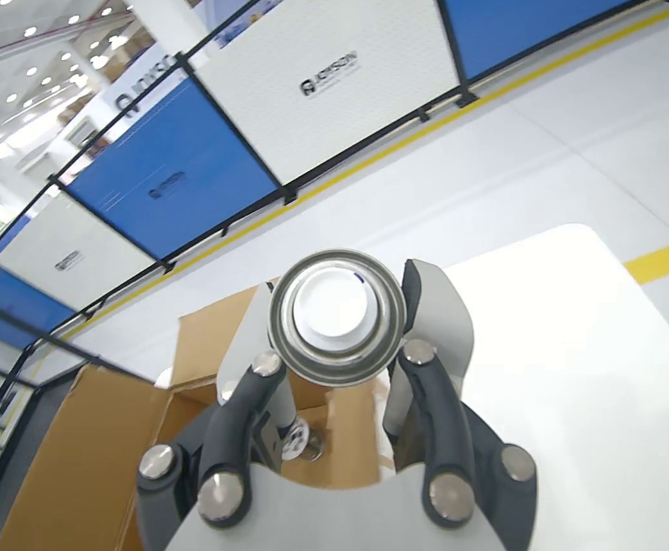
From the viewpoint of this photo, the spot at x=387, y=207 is 6 feet away.
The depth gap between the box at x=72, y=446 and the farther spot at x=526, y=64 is 5 feet.
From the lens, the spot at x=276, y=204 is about 9 feet away.
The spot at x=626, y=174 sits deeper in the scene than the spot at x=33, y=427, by 1 foot.
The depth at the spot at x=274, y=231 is 8 feet.
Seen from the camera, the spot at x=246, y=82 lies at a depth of 7 feet.
